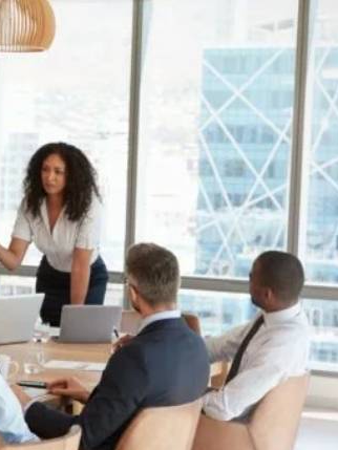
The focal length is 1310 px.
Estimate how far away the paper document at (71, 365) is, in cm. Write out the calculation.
Endpoints: (44, 364), (105, 367)
Actual size ~ 25.4 cm
Size in the image = sqrt((105 - 44)**2 + (367 - 364)**2) = 61 px
Distance from the camera = focal length * actual size / size in the image = 1310 * 25.4 / 61 = 545.5 cm
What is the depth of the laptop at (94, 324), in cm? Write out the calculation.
Endpoints: (60, 323), (120, 325)
Actual size ~ 28.2 cm
Size in the image = sqrt((120 - 60)**2 + (325 - 323)**2) = 60 px
Distance from the camera = focal length * actual size / size in the image = 1310 * 28.2 / 60 = 615.7 cm
